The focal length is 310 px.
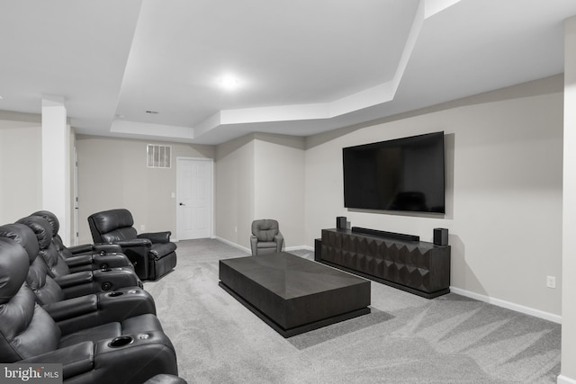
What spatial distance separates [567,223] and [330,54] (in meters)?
2.54

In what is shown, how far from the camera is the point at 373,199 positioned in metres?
5.28

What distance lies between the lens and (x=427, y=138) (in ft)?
14.3

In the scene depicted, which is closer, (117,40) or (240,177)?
(117,40)

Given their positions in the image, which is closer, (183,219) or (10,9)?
(10,9)

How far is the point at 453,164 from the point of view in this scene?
13.7ft

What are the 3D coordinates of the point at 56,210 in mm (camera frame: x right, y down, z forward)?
(-3002, 245, 4059)

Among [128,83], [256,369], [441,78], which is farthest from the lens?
[128,83]

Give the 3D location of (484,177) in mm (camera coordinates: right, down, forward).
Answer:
(2397, -176, 3818)

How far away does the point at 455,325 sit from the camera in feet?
10.1

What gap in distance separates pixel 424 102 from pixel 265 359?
3683 mm

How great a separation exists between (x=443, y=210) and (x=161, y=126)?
233 inches

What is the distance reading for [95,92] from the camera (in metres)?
3.83

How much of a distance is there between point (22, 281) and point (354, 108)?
4303 mm

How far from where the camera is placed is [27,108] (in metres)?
4.56

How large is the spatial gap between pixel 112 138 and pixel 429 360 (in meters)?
7.34

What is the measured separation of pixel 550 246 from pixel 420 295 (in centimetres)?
144

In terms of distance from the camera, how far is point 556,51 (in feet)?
8.68

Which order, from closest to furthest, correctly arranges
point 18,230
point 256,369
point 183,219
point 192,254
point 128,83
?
point 18,230 < point 256,369 < point 128,83 < point 192,254 < point 183,219

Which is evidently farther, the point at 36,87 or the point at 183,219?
the point at 183,219

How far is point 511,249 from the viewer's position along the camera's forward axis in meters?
3.56

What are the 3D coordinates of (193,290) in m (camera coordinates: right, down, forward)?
(-1.25, 1.29, 4.11)

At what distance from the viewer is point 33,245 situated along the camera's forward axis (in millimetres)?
2082
